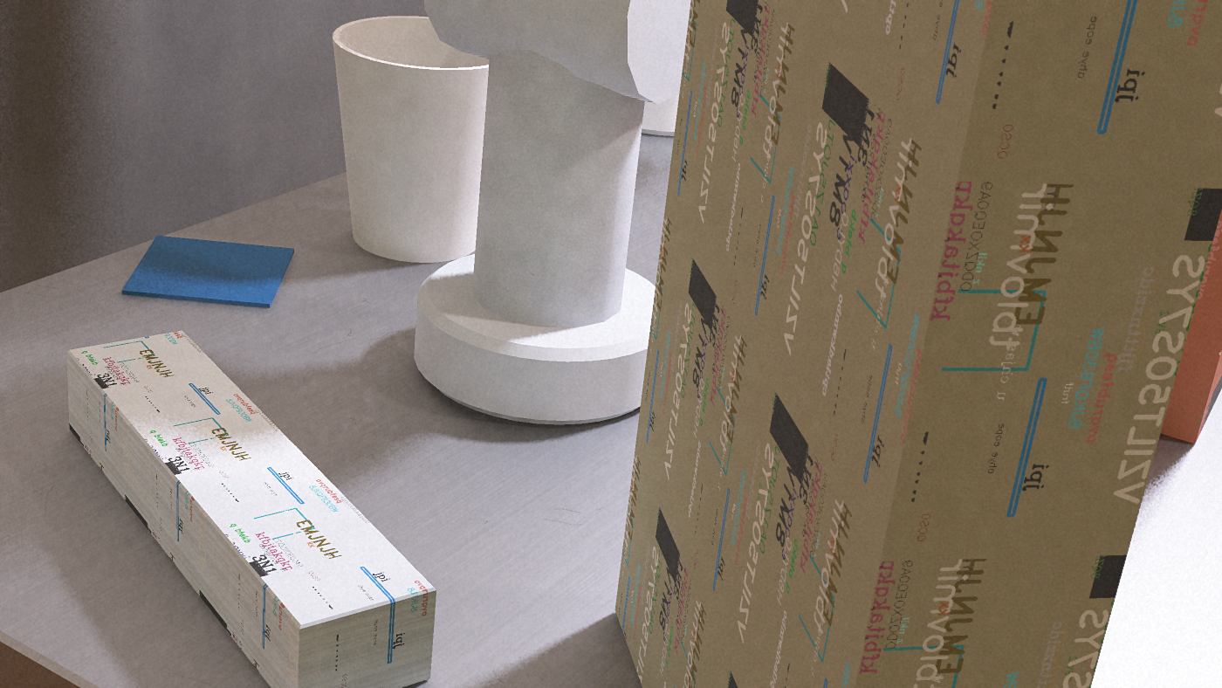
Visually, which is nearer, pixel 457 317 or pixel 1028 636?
pixel 1028 636

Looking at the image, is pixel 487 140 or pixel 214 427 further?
pixel 487 140

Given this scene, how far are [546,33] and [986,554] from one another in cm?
34.5

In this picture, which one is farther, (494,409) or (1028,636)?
(494,409)

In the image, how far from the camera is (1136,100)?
31.7 centimetres

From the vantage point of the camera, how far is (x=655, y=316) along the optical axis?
0.53 m

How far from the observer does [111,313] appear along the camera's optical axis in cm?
75.4

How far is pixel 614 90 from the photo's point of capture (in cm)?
66.4

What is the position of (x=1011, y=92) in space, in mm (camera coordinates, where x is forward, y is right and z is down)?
(311, 73, -46)

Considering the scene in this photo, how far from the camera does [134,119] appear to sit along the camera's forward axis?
1.24 meters

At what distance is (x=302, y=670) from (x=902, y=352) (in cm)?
24.3

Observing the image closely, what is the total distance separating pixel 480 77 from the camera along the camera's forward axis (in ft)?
2.61

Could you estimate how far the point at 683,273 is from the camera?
502 mm

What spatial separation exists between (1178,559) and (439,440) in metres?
0.29

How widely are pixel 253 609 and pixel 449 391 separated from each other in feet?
0.64

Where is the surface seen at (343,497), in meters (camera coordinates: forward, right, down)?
(0.568, -0.089, 0.051)

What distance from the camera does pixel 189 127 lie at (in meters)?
1.29

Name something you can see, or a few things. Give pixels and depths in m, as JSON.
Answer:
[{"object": "cup", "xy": [410, 138], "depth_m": 0.804}, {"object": "box", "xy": [250, 519], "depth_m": 0.550}]
